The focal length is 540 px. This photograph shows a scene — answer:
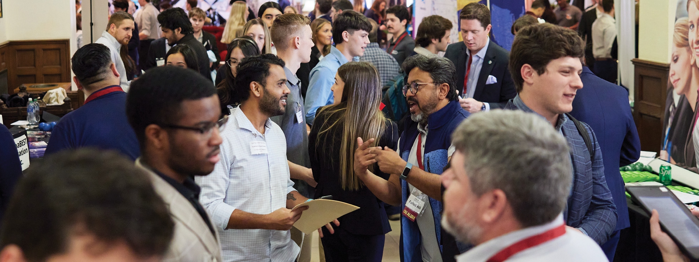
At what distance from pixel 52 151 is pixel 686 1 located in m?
3.81

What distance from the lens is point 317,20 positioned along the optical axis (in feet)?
20.0

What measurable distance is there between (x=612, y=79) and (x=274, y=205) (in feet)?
21.4

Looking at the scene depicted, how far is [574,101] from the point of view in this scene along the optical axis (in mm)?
2502

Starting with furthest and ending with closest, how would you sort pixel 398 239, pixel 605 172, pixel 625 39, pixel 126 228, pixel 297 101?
pixel 625 39, pixel 398 239, pixel 297 101, pixel 605 172, pixel 126 228

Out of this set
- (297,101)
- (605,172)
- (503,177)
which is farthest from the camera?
(297,101)

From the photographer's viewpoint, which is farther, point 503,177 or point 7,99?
point 7,99

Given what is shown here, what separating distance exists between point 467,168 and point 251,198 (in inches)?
49.7

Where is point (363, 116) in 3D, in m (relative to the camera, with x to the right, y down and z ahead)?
(0.07, -0.07, 2.64)

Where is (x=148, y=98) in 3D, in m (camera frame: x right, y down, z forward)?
(-0.47, -0.07, 1.25)

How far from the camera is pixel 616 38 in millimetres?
7098

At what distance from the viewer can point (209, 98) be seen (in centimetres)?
130

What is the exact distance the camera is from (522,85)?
1.99 metres

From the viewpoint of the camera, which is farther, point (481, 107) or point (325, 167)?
point (481, 107)

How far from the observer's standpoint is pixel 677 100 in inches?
148

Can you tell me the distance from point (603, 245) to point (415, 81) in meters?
1.04

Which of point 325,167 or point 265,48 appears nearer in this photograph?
point 325,167

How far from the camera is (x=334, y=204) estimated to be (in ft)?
6.80

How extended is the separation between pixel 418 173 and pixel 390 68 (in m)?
3.26

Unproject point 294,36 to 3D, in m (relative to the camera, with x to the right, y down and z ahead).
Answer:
(-0.38, -0.65, 3.70)

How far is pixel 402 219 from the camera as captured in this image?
2.35 metres

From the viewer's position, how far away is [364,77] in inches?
106

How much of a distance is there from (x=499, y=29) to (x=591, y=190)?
376cm
